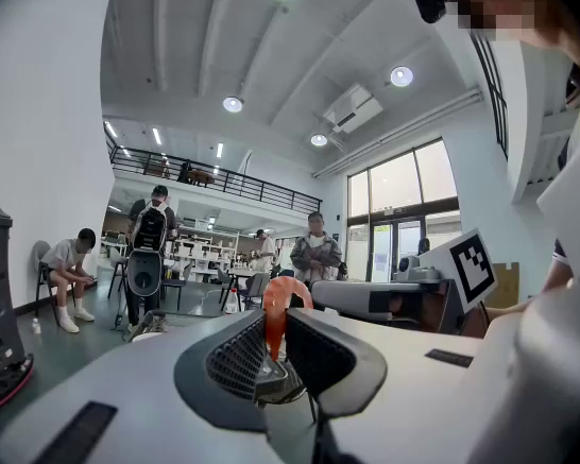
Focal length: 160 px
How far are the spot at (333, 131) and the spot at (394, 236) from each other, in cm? 368.1 cm
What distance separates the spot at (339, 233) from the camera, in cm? 538.1 cm
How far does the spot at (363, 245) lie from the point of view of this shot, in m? 4.789 m
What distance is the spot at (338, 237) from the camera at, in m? 5.372 m
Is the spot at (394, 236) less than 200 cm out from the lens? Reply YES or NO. NO
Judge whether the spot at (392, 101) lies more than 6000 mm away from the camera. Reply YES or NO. NO
